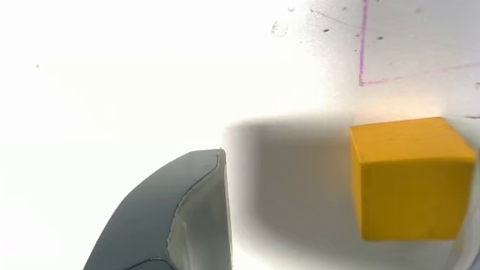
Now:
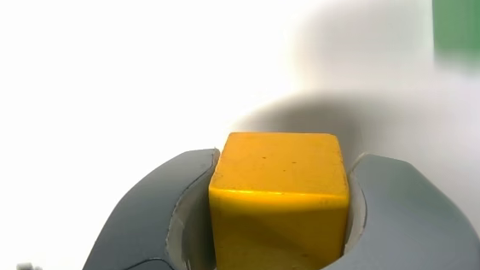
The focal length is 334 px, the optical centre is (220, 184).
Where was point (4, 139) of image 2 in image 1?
[35, 210]
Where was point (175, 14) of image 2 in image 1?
[224, 134]
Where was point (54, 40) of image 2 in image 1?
[95, 137]
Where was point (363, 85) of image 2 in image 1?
hidden
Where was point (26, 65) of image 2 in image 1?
[64, 153]
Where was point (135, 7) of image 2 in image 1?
[184, 122]
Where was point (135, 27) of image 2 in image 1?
[181, 139]
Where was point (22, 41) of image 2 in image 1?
[63, 133]
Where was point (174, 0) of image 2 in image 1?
[225, 122]
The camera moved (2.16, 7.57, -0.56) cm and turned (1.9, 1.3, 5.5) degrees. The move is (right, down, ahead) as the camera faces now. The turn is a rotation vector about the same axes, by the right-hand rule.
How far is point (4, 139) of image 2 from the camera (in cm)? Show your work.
Match in image 1: (35, 210)
Lens distortion: small
With the camera's turn undone = (35, 210) rotated by (-1.9, -1.3, -5.5) degrees = (28, 240)
Disparity in y = 240 - 139 = 101 px
Pixels from centre = 240 - 184 = 56 px
Depth = (focal length * move down - pixels from centre * move ahead) / disparity = (334 * 7.57 - 56 * (-0.56)) / 101 = (2528.38 - (-31.36)) / 101 = 2559.74 / 101 = 25.3 cm
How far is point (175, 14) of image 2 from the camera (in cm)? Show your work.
Match in image 1: (224, 134)
Lens distortion: small
With the camera's turn undone = (224, 134) rotated by (-1.9, -1.3, -5.5) degrees = (212, 145)
Disparity in y = 145 - 14 = 131 px
Pixels from centre = 145 - 184 = -39 px
Depth = (focal length * move down - pixels from centre * move ahead) / disparity = (334 * 7.57 - (-39) * (-0.56)) / 131 = (2528.38 - 21.84) / 131 = 2506.54 / 131 = 19.1 cm
